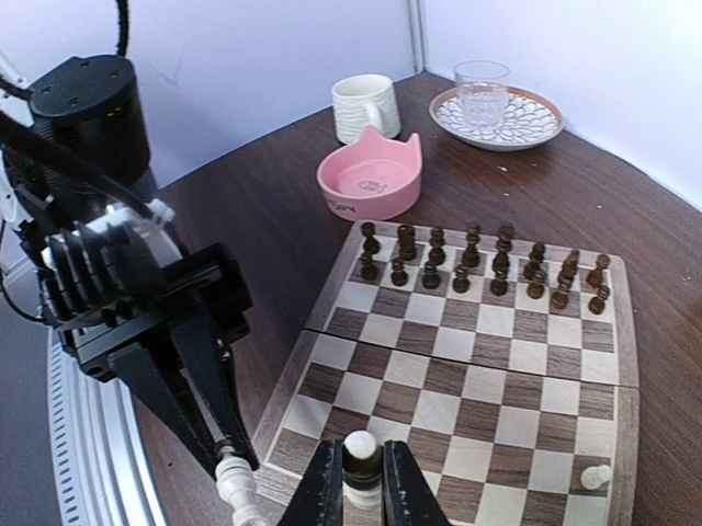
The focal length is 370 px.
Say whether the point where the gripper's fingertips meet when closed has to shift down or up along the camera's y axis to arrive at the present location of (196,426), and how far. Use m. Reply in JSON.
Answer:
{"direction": "down", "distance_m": 0.022}

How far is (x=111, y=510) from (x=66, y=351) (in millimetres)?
226

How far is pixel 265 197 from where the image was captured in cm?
50.1

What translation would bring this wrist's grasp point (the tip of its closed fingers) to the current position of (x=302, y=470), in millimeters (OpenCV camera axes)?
(-40, 96, 144)

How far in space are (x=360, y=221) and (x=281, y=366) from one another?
6.83 inches

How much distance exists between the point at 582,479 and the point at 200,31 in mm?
738

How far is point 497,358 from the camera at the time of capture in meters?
0.27

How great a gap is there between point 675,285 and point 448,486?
320 mm

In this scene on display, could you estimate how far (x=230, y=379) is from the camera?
18.3 cm

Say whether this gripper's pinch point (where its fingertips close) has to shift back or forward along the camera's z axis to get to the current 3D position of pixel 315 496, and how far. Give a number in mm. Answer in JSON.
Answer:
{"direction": "back", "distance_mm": 26}

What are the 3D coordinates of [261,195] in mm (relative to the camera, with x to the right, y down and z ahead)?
(-132, -90, 505)

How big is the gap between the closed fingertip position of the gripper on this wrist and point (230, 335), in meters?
0.13

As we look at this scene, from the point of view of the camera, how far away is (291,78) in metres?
0.65

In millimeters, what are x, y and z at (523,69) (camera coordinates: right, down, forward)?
(296, -337, 553)

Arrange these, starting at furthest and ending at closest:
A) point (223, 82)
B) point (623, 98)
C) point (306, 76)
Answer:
point (306, 76) → point (223, 82) → point (623, 98)

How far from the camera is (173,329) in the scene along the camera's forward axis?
0.499 ft

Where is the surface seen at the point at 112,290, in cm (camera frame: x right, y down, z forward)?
(-6.5, 0.8, 8.5)

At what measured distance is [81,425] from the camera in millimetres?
296

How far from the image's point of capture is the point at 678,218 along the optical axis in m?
0.36

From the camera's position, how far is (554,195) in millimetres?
416

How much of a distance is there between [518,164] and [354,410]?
0.39m

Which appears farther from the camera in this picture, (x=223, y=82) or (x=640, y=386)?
(x=223, y=82)

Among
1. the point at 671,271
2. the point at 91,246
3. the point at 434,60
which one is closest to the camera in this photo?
the point at 91,246

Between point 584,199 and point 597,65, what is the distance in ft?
0.76

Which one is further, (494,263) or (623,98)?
(623,98)

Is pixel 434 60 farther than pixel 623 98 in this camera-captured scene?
Yes

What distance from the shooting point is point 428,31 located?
695 mm
